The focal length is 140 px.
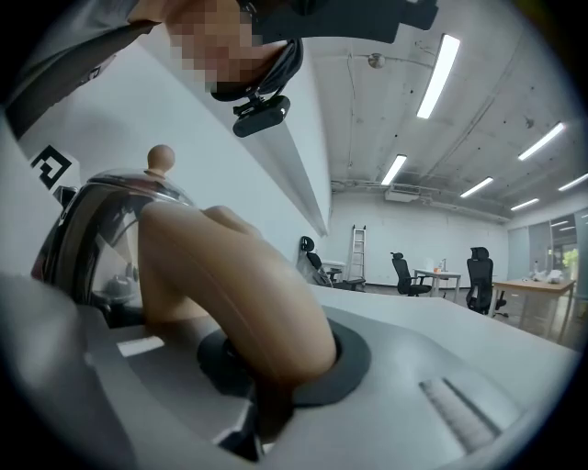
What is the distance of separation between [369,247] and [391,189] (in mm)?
1877

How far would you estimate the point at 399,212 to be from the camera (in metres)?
3.87

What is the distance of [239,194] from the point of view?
1.851 feet

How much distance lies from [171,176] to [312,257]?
1.35 meters

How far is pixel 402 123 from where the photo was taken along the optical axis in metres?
1.74

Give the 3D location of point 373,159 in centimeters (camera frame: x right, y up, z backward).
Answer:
(197.5, 182.5, -289.9)

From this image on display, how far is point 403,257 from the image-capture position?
357.2cm

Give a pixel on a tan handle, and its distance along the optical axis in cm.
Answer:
(242,292), 6.0 cm

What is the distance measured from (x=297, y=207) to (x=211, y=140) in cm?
104.9

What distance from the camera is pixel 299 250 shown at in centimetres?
162.1

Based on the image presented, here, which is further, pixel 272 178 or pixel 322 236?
pixel 322 236

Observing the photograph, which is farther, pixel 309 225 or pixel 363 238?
pixel 363 238

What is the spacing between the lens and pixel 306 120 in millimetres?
870

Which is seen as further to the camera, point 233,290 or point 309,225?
point 309,225

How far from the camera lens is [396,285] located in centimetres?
348.7

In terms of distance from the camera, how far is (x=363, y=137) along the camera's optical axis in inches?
92.23

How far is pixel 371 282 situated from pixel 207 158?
182.79 inches

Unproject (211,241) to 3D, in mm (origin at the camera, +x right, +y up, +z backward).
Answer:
(-41, -4, -64)
